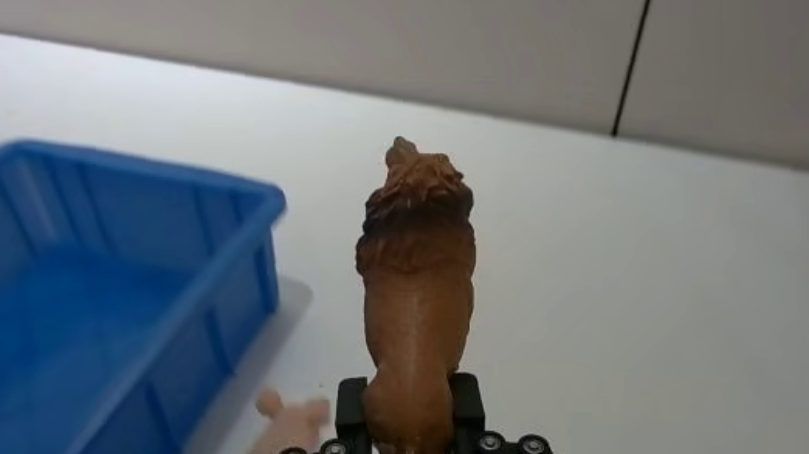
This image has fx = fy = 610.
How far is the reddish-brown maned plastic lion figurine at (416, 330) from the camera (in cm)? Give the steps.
Physical span: about 2.8 cm
Edges: (366, 330), (468, 330)
Span in pixels = 468 - 366 = 102 px
Distance = focal length * physical span / span in pixels = 610 * 2.8 / 102 = 16.7 cm
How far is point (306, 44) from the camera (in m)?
0.56
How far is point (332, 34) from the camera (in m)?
0.55
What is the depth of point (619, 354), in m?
0.32
